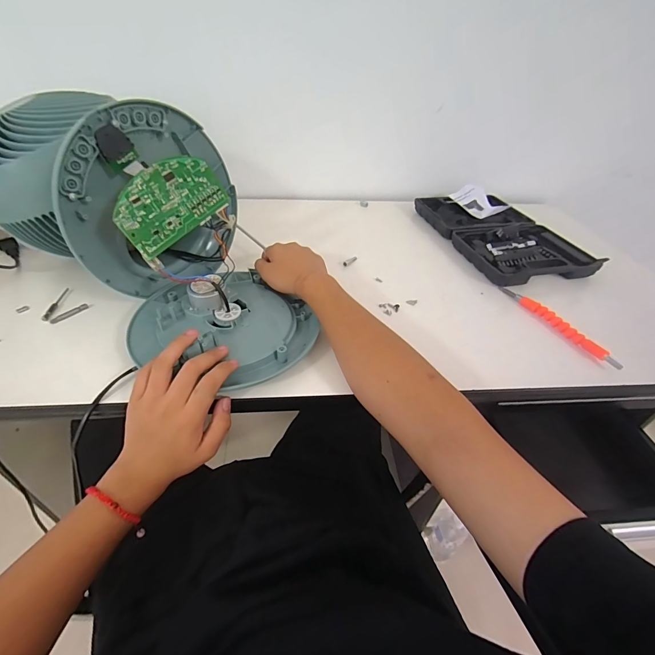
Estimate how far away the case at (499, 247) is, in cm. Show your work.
Edge pixels: (415, 200), (607, 260)
Real size ≈ 41.3 cm
Apparent size = sqrt((607 - 415)^2 + (260 - 200)^2) = 201 px
Focal length ≈ 350 px
Distance from the camera = focal length * real size / apparent size = 350 * 41.3 / 201 = 71.9 cm
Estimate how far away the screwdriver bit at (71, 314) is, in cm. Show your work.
Edge pixels: (49, 323), (89, 305)
Real size ≈ 6.2 cm
Apparent size = sqrt((89 - 49)^2 + (323 - 305)^2) = 44 px
Distance from the camera = focal length * real size / apparent size = 350 * 6.2 / 44 = 49.3 cm
